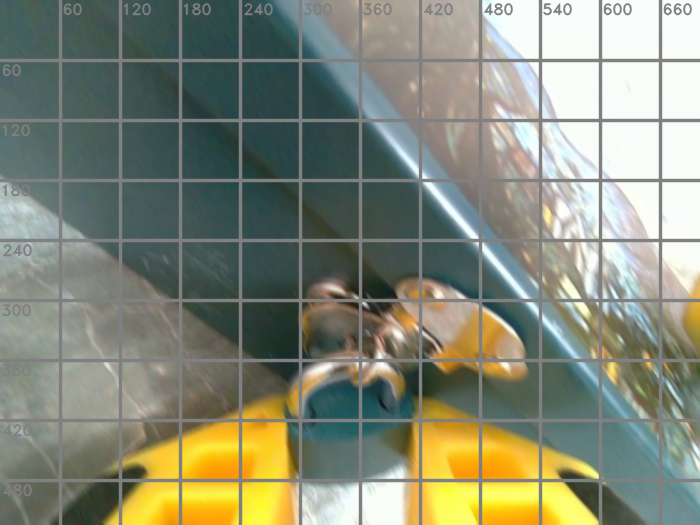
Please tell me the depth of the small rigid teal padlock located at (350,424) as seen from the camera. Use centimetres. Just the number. 7.5
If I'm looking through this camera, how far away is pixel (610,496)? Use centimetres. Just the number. 5.7
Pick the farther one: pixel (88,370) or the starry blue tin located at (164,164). pixel (88,370)
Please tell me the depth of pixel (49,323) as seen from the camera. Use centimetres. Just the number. 8.0
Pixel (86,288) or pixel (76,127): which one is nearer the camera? pixel (76,127)
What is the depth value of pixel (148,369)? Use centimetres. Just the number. 9.0
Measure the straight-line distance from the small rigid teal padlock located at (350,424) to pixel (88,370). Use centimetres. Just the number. 5.2
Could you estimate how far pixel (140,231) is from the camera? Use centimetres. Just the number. 7.5
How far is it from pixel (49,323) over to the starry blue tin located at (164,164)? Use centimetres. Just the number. 4.4
